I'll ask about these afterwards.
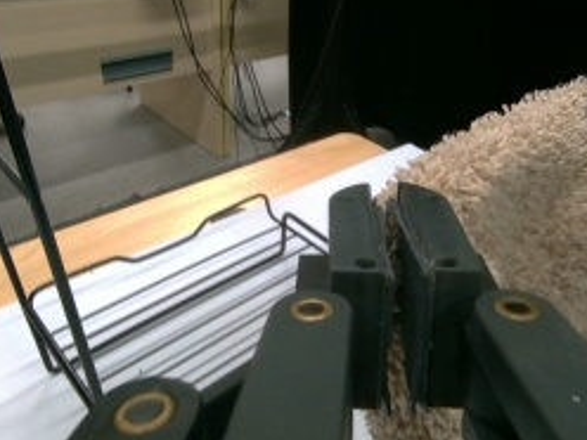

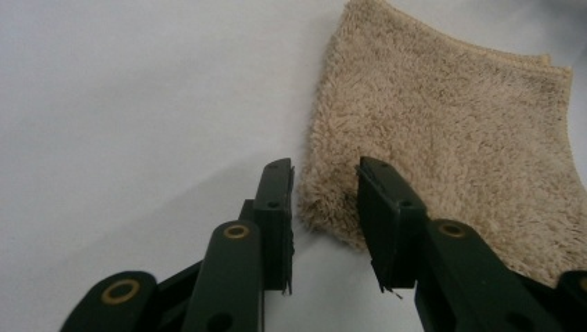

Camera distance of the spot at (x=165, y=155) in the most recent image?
11.3cm.

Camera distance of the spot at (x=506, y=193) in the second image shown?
11.0cm.

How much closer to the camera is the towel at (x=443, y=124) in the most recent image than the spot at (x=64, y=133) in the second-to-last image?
176.3cm.

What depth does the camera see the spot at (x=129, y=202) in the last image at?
10.2cm.

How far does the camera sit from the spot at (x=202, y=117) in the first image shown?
181.1cm.

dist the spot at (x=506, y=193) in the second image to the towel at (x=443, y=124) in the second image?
3.5cm.

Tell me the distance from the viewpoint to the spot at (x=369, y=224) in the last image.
8.4cm.

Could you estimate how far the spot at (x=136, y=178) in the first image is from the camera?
167.7cm.

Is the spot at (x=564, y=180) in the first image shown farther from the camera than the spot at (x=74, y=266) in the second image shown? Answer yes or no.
Yes.

